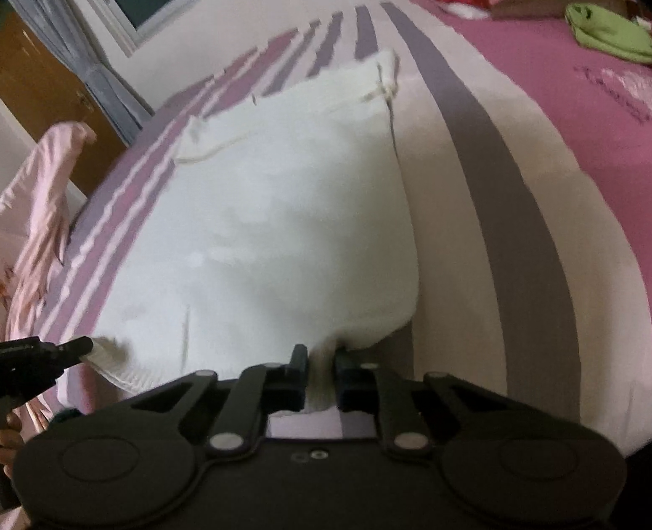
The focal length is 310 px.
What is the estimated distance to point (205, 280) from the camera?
0.274 meters

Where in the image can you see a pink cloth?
[39,210]

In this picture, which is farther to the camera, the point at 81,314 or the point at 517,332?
the point at 81,314

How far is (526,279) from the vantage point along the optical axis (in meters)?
0.162

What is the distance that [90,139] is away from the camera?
80.1 centimetres

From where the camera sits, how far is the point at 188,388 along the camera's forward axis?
8.1 cm

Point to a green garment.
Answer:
(610, 30)

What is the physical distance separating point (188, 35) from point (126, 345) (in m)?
1.509

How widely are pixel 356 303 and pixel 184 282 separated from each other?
0.180m

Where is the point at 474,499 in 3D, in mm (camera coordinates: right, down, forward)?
(25, 38, 36)

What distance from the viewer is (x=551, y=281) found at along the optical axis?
0.504 feet

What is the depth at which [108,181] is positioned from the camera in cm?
80.5

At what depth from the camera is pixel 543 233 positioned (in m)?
0.172

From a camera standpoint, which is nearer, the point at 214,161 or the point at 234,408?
the point at 234,408

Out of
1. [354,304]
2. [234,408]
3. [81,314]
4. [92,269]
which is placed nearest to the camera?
[234,408]

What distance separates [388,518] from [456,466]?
0.017 metres

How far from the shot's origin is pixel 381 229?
9.02 inches

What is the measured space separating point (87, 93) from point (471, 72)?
197.4 centimetres

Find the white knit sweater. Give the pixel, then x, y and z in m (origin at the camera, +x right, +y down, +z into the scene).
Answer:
(270, 227), at (-0.051, -0.035, 0.283)

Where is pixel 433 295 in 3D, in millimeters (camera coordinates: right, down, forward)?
(66, 19, 185)
